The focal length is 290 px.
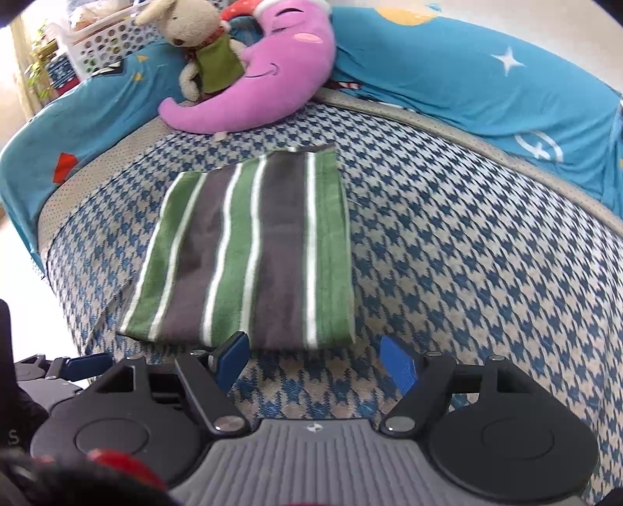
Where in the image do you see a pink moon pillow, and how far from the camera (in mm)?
[268,77], 330 mm

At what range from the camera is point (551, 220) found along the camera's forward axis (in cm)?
25.2

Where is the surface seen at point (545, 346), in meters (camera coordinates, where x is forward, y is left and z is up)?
(0.181, -0.194, -0.063)

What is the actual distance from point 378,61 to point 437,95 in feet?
0.39

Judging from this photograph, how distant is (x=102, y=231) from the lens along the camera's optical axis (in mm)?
285

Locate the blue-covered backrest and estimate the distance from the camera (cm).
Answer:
(467, 65), 30.0 cm

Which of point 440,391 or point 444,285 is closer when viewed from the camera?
point 440,391

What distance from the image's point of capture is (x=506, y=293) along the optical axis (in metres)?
0.21

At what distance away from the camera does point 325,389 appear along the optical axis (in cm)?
19.0

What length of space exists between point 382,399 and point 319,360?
5.3 centimetres

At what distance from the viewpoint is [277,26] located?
329mm

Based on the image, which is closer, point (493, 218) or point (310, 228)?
point (310, 228)

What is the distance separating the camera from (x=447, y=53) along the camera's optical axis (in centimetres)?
30.8

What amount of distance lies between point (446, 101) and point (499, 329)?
346mm

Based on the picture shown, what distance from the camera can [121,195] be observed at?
325mm

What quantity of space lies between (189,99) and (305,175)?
400mm

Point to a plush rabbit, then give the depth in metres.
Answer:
(202, 51), 0.376 metres

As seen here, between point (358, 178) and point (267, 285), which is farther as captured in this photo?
point (358, 178)

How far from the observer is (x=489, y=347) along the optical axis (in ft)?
0.63

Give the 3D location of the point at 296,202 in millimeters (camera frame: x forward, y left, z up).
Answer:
(223, 15, 53)
